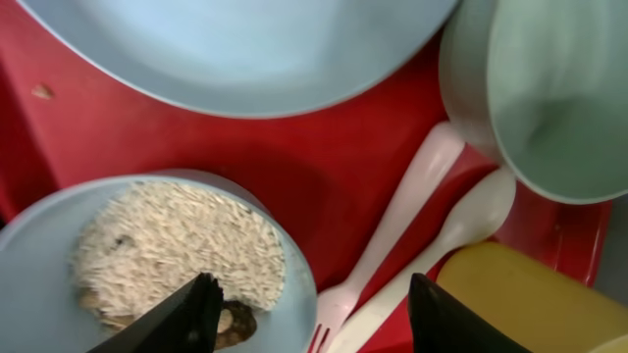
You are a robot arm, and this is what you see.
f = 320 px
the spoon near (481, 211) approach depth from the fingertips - 9.0cm
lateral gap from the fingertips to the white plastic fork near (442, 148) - Right 7.0cm
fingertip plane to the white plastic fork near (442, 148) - 9.3cm
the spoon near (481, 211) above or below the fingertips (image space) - Above
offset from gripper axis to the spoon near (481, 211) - Right 10.0cm, down 2.8cm
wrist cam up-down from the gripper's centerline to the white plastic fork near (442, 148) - Up 1.0cm
